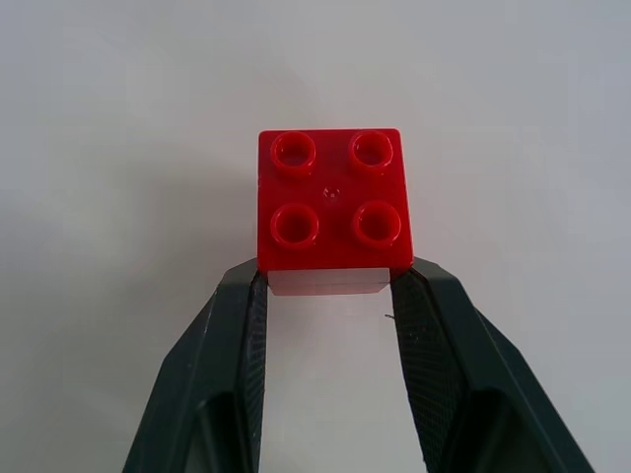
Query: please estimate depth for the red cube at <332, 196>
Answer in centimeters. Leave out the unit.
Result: 8.5
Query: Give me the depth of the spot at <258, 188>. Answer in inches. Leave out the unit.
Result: 3.4
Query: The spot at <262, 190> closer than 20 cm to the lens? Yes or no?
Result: yes
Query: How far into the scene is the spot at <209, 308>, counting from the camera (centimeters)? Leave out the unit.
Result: 7.1
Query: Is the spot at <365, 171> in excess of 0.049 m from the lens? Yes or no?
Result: yes
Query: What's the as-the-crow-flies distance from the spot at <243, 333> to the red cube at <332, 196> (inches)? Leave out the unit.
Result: 1.4
